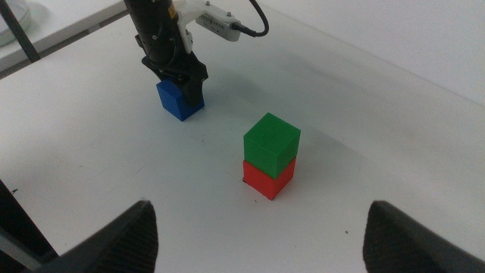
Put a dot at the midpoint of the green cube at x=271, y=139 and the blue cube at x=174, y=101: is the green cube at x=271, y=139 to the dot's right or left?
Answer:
right
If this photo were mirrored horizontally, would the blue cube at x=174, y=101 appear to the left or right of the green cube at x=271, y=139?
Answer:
right
